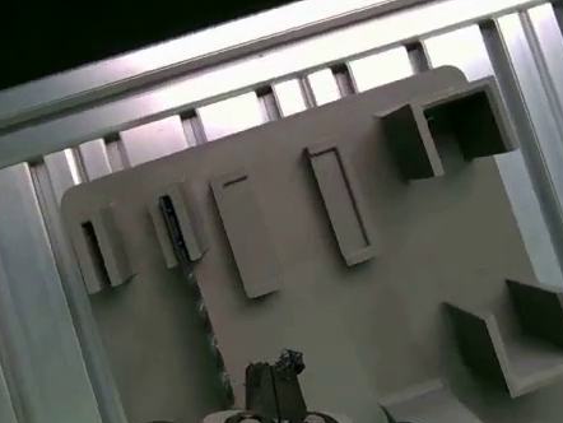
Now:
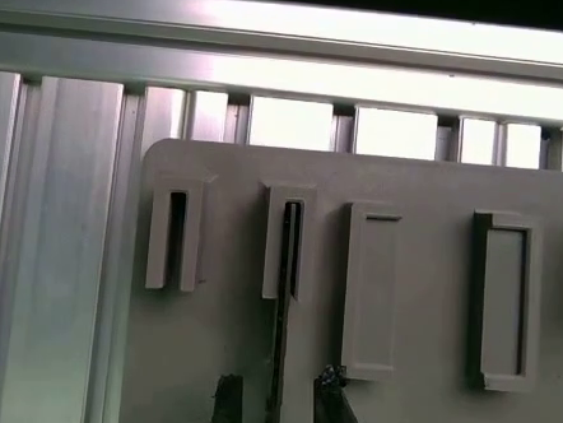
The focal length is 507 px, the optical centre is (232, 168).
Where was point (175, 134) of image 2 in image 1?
[78, 181]
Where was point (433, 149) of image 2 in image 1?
[261, 115]
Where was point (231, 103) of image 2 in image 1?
[109, 142]
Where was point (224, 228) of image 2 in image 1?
[135, 232]
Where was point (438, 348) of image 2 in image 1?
[316, 251]
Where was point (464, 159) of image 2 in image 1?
[285, 114]
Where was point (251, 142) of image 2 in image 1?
[132, 164]
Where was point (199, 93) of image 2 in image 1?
[81, 146]
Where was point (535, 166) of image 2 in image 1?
[336, 97]
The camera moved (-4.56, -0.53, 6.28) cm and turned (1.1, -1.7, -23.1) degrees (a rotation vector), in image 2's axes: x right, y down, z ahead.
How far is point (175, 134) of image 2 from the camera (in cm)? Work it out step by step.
In image 1: (78, 181)
Lens distortion: small
Corrected for the turn = (78, 181) rotated by (-1.1, 1.7, 23.1) degrees = (99, 132)
Shift in x = 99 - 175 = -76 px
Pixels from centre = 99 - 232 = -133 px
Depth = (focal length * move right - pixels from centre * move ahead) / shift = (507 * (-4.56) - (-133) * 6.28) / (-76) = (-2311.92 - (-835.24)) / (-76) = -1476.68 / (-76) = 19.4 cm
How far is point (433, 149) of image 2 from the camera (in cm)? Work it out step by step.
In image 1: (261, 115)
Lens distortion: small
Corrected for the turn = (261, 115) rotated by (-1.1, 1.7, 23.1) degrees = (292, 143)
Shift in x = 292 - 433 = -141 px
Pixels from centre = 292 - 232 = 60 px
Depth = (focal length * move right - pixels from centre * move ahead) / shift = (507 * (-4.56) - 60 * 6.28) / (-141) = (-2311.92 - 376.8) / (-141) = -2688.72 / (-141) = 19.1 cm
